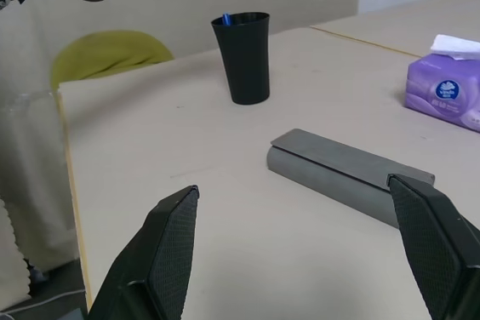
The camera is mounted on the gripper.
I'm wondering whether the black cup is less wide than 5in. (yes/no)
yes

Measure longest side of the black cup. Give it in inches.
5.1in

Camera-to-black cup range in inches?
17.7in

